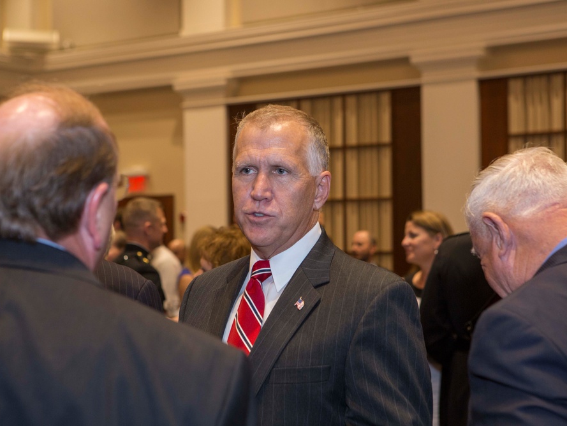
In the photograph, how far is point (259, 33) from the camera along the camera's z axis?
9.24 metres

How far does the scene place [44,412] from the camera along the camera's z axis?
1003mm

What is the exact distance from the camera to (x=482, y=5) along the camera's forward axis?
784 centimetres

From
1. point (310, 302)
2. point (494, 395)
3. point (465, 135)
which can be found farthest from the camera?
point (465, 135)

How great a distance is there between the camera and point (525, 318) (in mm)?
1564

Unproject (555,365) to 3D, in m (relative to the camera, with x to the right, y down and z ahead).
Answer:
(0.61, 0.34, 1.52)

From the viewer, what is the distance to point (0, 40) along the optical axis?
435 inches

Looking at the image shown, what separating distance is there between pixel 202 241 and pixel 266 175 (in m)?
1.79

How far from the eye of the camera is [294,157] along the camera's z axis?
2.16 meters

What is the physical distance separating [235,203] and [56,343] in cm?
129

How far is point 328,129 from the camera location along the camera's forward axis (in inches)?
361

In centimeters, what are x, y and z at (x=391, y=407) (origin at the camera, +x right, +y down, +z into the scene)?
(28, 51, 177)

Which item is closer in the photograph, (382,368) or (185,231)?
(382,368)

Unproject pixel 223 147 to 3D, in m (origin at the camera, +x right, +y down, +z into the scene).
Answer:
(-0.85, -0.93, 9.56)

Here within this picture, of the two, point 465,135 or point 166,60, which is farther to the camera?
point 166,60

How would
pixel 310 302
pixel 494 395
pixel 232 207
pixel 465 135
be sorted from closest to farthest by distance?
pixel 494 395 → pixel 310 302 → pixel 465 135 → pixel 232 207

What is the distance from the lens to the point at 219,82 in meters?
9.46

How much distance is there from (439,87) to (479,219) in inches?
255

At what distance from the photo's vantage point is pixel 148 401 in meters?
1.04

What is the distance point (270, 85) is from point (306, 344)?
7.86m

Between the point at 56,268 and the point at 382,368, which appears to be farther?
the point at 382,368

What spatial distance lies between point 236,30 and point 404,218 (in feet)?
11.5

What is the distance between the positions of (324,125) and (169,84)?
256 centimetres
